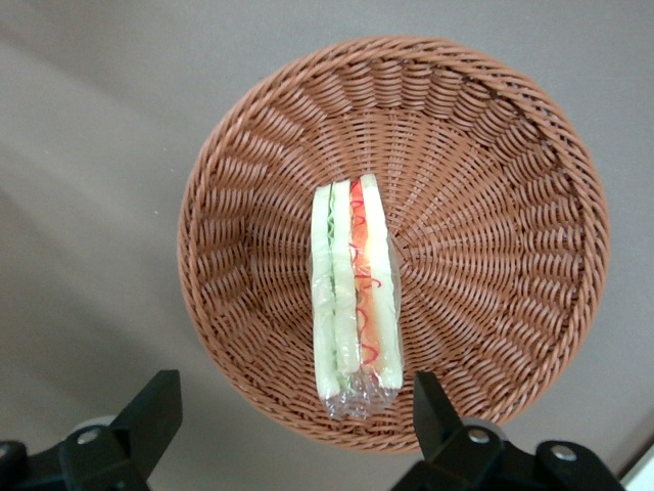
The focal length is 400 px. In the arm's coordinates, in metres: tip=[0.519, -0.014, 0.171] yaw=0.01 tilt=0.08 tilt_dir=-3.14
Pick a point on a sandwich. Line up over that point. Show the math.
Sandwich: at (353, 297)
Where the gripper would land: (317, 321)
Gap right in the image ≈ 0.021 m
Gap up in the image ≈ 0.013 m
Image right, in the arm's axes = (cos(yaw), sin(yaw)) = (cos(0.01), sin(0.01)) = (1.000, 0.010)
Image up, in the arm's axes = (-sin(yaw), cos(yaw)) = (-0.010, 1.000)
Move = gap right * image right + gap up * image up = 0.021 * (1.000, 0.010) + 0.013 * (-0.010, 1.000) = (0.021, 0.013) m
Goal = tip + move = (0.519, -0.014) + (0.021, 0.013) = (0.540, -0.001) m
Distance to move = sqrt(0.021^2 + 0.013^2) = 0.025 m
Lined up to begin with (within 0.02 m)? 0.025 >= 0.02, so no
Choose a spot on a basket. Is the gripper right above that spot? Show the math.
Basket: at (491, 185)
Where the gripper would land: (317, 321)
Gap right in the image ≈ 0.123 m
Gap up in the image ≈ 0.077 m
Image right, in the arm's axes = (cos(yaw), sin(yaw)) = (cos(0.01), sin(0.01)) = (1.000, 0.010)
Image up, in the arm's axes = (-sin(yaw), cos(yaw)) = (-0.010, 1.000)
Move = gap right * image right + gap up * image up = 0.123 * (1.000, 0.010) + 0.077 * (-0.010, 1.000) = (0.122, 0.078) m
Goal = tip + move = (0.519, -0.014) + (0.122, 0.078) = (0.641, 0.064) m
Distance to move = sqrt(0.122^2 + 0.078^2) = 0.145 m
Lined up (within 0.02 m)? 0.145 >= 0.02, so no
